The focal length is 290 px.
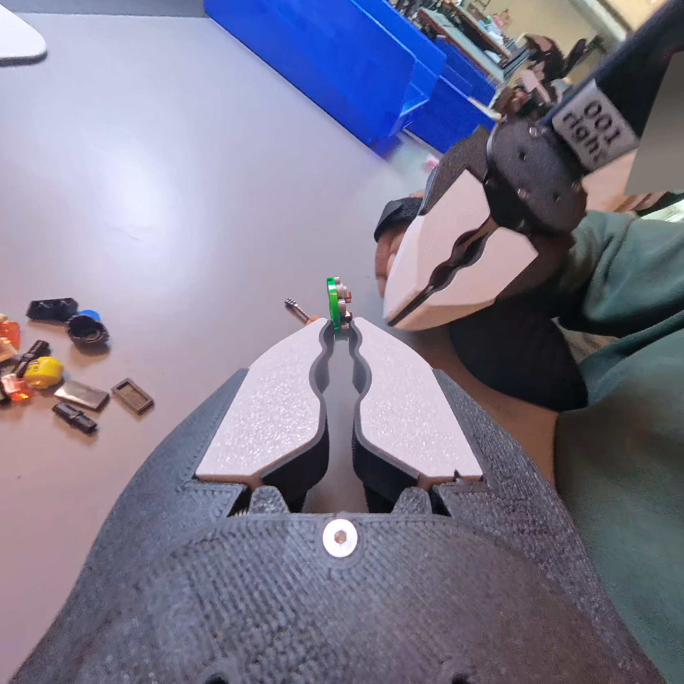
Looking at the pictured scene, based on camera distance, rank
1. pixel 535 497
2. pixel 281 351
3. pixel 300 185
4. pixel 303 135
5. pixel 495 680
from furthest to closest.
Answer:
pixel 303 135, pixel 300 185, pixel 281 351, pixel 535 497, pixel 495 680

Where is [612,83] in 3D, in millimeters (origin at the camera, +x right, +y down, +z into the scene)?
(124, -118, 132)

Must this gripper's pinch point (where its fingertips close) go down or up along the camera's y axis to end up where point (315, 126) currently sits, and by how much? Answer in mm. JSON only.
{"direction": "up", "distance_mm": 255}

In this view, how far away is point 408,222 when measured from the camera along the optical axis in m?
0.17

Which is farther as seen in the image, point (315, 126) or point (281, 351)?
point (315, 126)

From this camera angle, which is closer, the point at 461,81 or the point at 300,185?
the point at 300,185

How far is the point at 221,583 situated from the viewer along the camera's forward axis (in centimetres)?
4.4

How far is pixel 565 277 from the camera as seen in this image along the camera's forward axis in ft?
1.06

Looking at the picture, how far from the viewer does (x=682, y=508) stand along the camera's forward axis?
166 mm

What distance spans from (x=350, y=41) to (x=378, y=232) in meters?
0.29

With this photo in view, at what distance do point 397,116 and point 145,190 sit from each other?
31.1cm

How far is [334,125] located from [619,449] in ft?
1.50

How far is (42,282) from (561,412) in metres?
0.41

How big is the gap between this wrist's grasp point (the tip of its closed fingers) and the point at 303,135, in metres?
0.29

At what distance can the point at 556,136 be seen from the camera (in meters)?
0.17

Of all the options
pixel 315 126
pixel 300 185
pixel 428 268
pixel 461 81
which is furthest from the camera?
pixel 461 81

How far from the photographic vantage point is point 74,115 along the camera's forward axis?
191mm

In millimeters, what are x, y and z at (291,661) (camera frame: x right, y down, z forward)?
(-7, 42, 38)

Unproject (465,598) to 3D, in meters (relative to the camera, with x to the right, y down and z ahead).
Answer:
(0.019, 0.039, 0.043)

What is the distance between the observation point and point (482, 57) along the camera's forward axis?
2.38 meters

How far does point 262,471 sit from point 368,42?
0.44m

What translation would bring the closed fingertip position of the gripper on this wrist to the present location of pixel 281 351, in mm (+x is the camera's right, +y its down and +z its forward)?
(-22, 13, -41)

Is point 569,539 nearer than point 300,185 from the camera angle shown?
Yes

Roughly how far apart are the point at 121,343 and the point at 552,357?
0.36 m

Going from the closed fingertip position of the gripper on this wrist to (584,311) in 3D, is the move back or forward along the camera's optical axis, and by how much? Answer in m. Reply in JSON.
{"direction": "forward", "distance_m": 0.197}

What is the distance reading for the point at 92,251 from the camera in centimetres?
15.3

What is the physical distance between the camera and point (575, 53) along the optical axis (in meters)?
2.90
